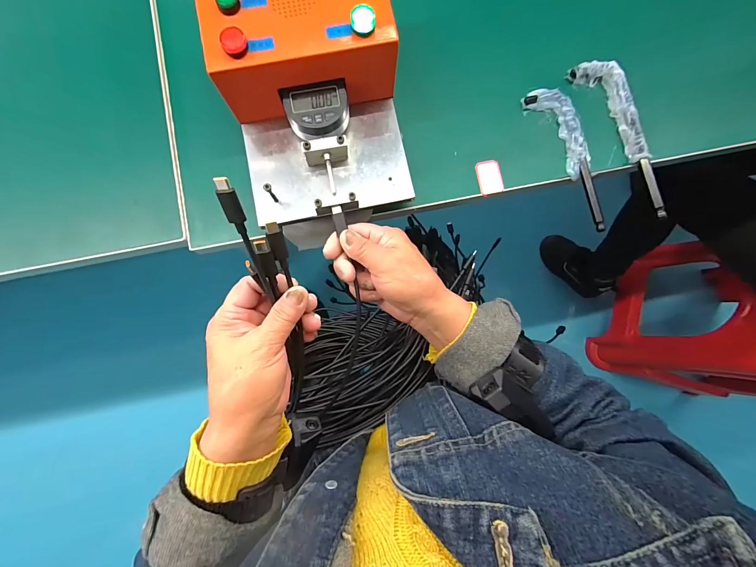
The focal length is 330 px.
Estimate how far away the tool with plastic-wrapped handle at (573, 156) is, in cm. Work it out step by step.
Endpoints: (524, 97), (605, 229)
True size ≈ 16.0 cm
Apparent size = √((605 - 524)² + (229 - 97)²) = 155 px
Distance from the camera = focal length · true size / apparent size = 330 · 16.0 / 155 = 34.1 cm
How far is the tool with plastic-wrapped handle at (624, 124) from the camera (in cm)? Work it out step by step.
Endpoints: (570, 69), (667, 215)
True size ≈ 18.2 cm
Apparent size = √((667 - 570)² + (215 - 69)²) = 175 px
Distance from the camera = focal length · true size / apparent size = 330 · 18.2 / 175 = 34.3 cm
